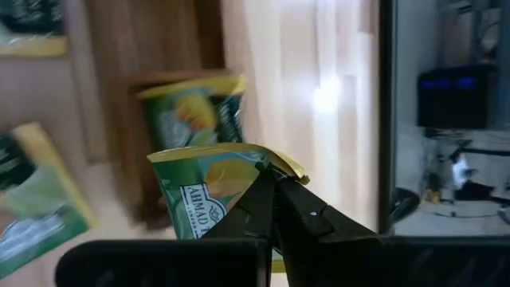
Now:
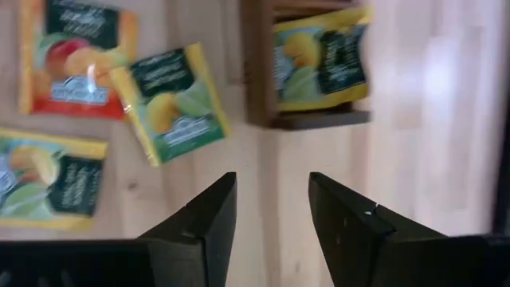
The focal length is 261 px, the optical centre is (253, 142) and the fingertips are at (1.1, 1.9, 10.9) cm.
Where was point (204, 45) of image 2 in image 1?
[45, 124]
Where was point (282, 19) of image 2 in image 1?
[149, 85]
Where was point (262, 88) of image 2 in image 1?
[125, 168]
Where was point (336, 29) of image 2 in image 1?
[220, 94]
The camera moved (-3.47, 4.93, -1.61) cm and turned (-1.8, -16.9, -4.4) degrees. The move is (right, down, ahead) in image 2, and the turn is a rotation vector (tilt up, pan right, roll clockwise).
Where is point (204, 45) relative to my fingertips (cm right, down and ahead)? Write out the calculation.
Same point in image 1: (45, 124)
Lens distortion: small
With the camera's turn undone = (45, 124) rotated by (1.8, 16.9, 4.4) degrees = (151, 108)
Disparity in y = 108 - 45 = 63 px
Pixels from centre = 108 - 142 = -34 px
Depth = (focal length * move down - pixels from centre * move ahead) / disparity = (261 * 4.93 - (-34) * (-1.61)) / 63 = (1286.73 - 54.74) / 63 = 1231.99 / 63 = 19.6 cm
Right of the camera = (x - centre x) * depth / focal length = (204 - 253) * 19.6 / 261 = -3.7 cm
Down from the camera = (y - centre y) * depth / focal length = (45 - 142) * 19.6 / 261 = -7.3 cm
From the fingertips = (right, down, depth) - fingertips = (-3.7, -7.3, 19.6) - (1.1, 1.9, 10.9) = (-4.8, -9.2, 8.7) cm
Is that point where the fingertips would close? no
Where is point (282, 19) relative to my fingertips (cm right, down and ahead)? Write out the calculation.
Same point in image 1: (149, 85)
Lens distortion: small
With the camera's turn undone = (149, 85) rotated by (1.8, 16.9, 4.4) degrees = (235, 76)
Disparity in y = 76 - 19 = 57 px
Pixels from centre = 76 - 142 = -66 px
Depth = (focal length * move down - pixels from centre * move ahead) / disparity = (261 * 4.93 - (-66) * (-1.61)) / 57 = (1286.73 - 106.26) / 57 = 1180.47 / 57 = 20.7 cm
Right of the camera = (x - centre x) * depth / focal length = (282 - 253) * 20.7 / 261 = 2.3 cm
Down from the camera = (y - centre y) * depth / focal length = (19 - 142) * 20.7 / 261 = -9.8 cm
From the fingertips = (right, down, depth) - fingertips = (2.3, -9.8, 20.7) - (1.1, 1.9, 10.9) = (1.2, -11.7, 9.8) cm
Is that point where the fingertips would close? no
